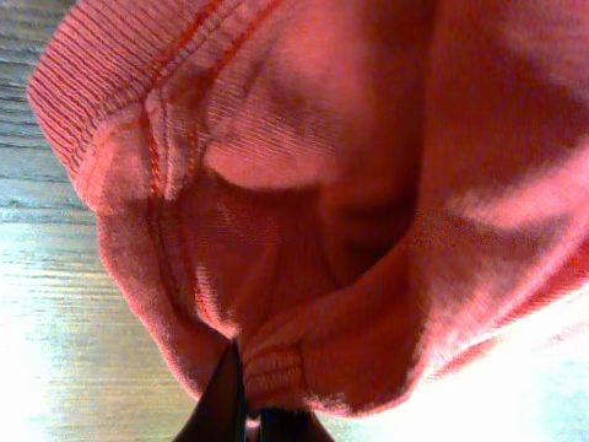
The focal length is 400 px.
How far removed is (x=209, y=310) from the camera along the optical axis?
0.102m

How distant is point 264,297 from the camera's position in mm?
101

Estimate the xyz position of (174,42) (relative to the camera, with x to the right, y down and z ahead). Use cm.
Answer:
(-2.2, -3.3, 7.2)

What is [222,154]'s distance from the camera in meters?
0.086

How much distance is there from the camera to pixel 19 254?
0.093 metres

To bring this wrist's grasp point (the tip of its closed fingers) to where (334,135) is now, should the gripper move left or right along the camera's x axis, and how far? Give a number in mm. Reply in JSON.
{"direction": "right", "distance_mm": 18}

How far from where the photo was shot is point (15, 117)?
7.4cm

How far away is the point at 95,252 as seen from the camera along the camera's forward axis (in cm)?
9.7

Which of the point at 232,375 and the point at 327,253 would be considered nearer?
the point at 232,375

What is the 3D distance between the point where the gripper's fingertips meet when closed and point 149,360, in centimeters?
5.3

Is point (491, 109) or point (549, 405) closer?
point (491, 109)

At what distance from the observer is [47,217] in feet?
0.290

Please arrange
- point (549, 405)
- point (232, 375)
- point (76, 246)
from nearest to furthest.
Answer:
point (232, 375) → point (76, 246) → point (549, 405)

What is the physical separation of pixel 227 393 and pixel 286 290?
38mm

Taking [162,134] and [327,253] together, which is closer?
[162,134]

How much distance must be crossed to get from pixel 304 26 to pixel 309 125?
0.065 feet

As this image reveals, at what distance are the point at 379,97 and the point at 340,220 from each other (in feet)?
0.099

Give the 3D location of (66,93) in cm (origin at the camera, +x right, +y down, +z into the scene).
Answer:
(-4.4, -2.5, 7.3)

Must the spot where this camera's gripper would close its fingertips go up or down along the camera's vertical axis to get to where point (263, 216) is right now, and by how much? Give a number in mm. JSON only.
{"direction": "up", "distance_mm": 35}

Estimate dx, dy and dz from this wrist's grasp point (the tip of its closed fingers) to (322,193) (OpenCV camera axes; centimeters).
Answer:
(1.6, -4.1, 0.3)

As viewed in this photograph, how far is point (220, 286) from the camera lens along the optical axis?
0.100 meters

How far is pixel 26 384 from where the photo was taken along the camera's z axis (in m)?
0.123

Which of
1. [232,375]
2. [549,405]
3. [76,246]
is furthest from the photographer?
[549,405]

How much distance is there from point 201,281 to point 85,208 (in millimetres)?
33

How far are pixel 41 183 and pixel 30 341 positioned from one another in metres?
0.058

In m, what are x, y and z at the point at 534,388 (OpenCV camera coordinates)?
(0.115, 0.081, 0.201)
